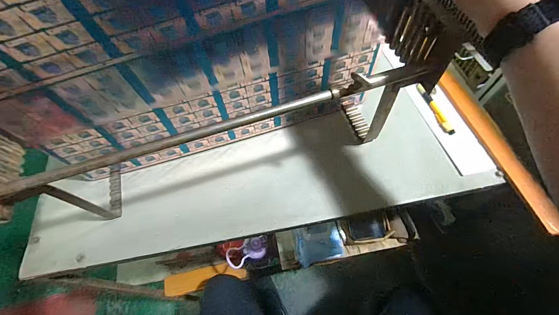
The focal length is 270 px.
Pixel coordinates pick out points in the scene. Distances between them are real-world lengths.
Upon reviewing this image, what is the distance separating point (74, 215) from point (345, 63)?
19.65 inches

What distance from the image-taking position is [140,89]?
336 millimetres

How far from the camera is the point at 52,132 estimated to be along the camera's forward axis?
14.32 inches

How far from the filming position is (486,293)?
0.521 metres

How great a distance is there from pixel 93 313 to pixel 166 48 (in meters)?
1.298

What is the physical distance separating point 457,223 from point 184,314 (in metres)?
1.040

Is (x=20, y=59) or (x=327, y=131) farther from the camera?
(x=327, y=131)

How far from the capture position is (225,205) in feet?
1.466

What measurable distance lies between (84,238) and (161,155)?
6.90 inches

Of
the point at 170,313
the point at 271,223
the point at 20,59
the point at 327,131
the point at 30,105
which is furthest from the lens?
the point at 170,313

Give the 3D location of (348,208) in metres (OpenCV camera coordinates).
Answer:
(0.112, 0.083, 0.441)

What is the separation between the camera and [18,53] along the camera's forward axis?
24.9 cm

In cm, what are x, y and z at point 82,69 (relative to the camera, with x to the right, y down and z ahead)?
(-20.7, -9.2, 28.5)

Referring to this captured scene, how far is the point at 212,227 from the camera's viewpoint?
43.3 cm

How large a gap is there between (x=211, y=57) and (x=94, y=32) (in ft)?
0.377

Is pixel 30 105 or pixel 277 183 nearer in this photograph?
pixel 30 105

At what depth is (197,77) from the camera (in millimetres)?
344

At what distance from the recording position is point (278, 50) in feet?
1.129

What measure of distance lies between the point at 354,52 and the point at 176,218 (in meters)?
0.377

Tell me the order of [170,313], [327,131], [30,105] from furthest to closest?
[170,313] > [327,131] > [30,105]

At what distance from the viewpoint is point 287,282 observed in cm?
113.5

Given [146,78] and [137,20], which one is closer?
[137,20]

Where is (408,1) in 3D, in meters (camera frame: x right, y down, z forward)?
(0.156, -0.189, 0.328)
